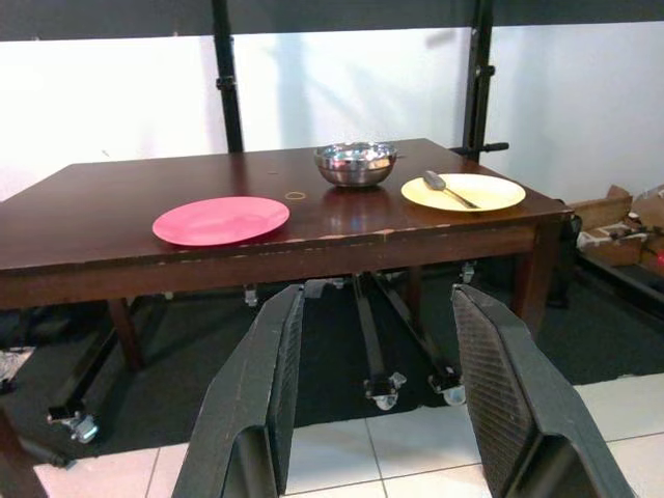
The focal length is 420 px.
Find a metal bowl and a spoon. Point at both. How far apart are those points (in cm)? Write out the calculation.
Metal bowl: at (356, 164), depth ≈ 75.4 cm
Spoon: at (434, 181), depth ≈ 75.1 cm
Gap across the image ≈ 14.2 cm
Depth gap = 75.4 - 75.1 = 0.3 cm
Total distance = √(gap across the image² + depth gap²) = √(14.2² + 0.3²) = 14.2 cm
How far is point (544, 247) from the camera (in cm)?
67.0
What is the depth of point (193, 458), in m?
0.063
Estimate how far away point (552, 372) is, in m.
0.076
